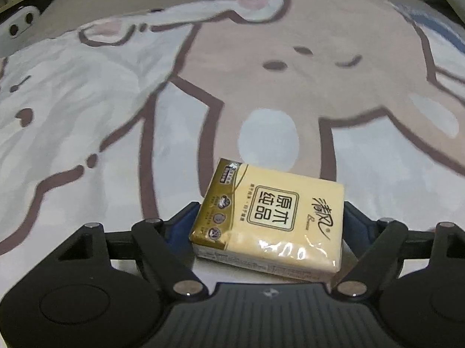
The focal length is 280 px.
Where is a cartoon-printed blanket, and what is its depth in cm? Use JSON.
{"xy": [110, 122], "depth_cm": 20.9}
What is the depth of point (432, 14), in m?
0.466
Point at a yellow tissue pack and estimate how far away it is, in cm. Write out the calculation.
Location: (261, 219)
Opposite edges: (201, 206), (342, 236)
Size in pixels = √((342 - 201)² + (236 - 206)²) = 144 px
Real size ≈ 6.9 cm
Depth = focal length · real size / size in pixels = 280 · 6.9 / 144 = 13.4 cm
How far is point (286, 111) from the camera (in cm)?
22.2
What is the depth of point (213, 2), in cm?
34.7
